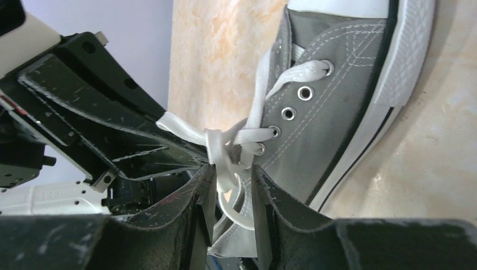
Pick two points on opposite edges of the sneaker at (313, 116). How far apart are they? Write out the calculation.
Actual span ≈ 8.8 cm
Edge pixels: (261, 59), (356, 164)
Span in the image = √((356 − 261)² + (164 − 59)²) = 142 px
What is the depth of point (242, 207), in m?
0.19
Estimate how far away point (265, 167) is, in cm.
17.0
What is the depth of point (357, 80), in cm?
12.2
